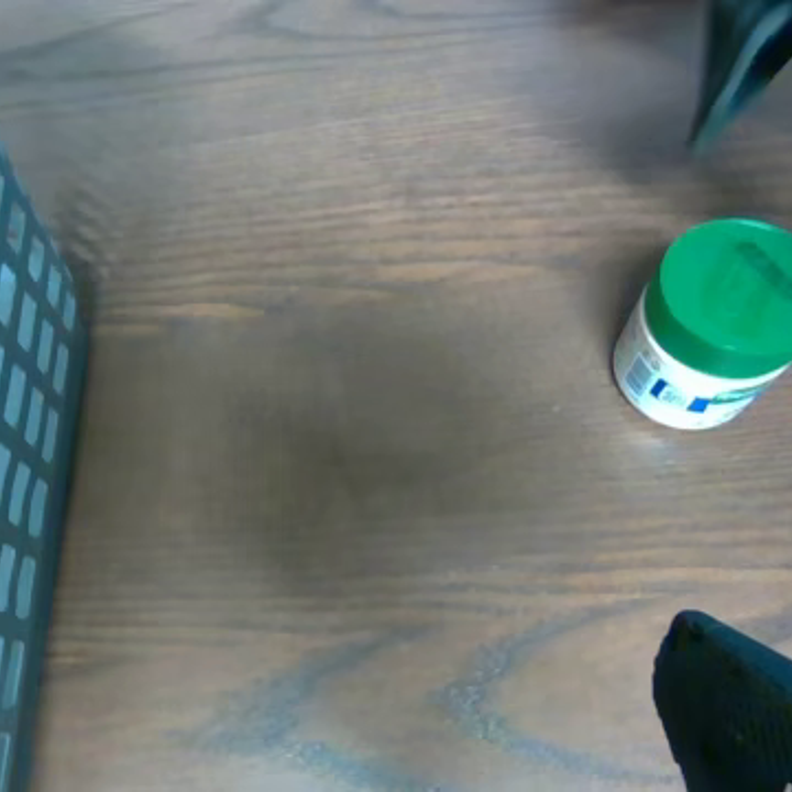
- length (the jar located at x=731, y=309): 99 mm
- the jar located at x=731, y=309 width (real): 65 mm
